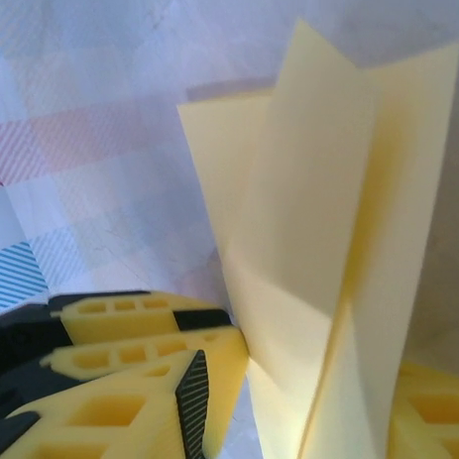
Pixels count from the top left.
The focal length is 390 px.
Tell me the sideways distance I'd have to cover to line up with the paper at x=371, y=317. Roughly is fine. 0.02 metres to the right
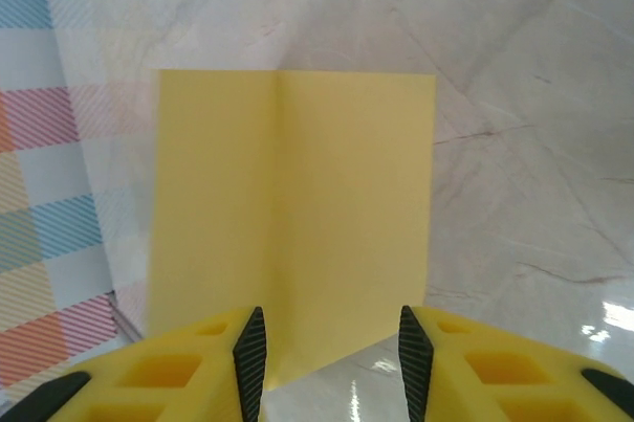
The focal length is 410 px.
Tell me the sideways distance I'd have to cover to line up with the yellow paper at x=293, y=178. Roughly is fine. 0.02 metres to the left
